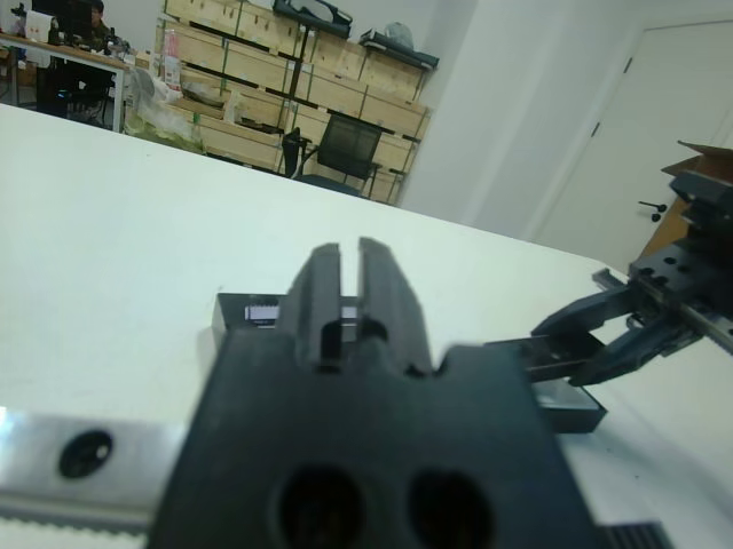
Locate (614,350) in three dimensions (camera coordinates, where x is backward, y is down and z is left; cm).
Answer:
(-21.4, 4.7, -16.9)

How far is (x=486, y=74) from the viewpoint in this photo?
8.474 ft

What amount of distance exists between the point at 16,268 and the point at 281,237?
228 mm

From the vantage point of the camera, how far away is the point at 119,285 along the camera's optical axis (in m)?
0.235

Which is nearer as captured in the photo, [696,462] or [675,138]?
[696,462]

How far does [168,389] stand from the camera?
6.85 inches

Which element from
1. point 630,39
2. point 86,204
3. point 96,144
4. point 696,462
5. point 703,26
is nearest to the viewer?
point 696,462

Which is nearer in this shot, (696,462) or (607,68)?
(696,462)

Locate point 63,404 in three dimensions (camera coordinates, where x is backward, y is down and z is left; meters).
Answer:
(-0.151, 0.058, 0.130)

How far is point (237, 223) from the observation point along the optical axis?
0.394 meters

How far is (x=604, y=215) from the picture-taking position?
2363mm

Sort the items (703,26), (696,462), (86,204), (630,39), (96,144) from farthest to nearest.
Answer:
(630,39) > (703,26) > (96,144) > (86,204) > (696,462)

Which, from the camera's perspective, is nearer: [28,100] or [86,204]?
[86,204]

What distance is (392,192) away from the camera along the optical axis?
10.140ft

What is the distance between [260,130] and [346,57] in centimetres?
92.8

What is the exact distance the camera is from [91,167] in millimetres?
417

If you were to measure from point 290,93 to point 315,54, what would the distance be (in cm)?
36.4

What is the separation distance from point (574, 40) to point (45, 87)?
4261 mm

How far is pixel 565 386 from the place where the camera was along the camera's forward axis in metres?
0.246

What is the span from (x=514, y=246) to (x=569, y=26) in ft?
9.185

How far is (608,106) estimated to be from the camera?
2.541 metres

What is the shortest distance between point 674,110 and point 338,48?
2.368 m

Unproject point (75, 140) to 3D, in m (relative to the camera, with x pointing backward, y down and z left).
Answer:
(-0.495, -0.204, 0.409)
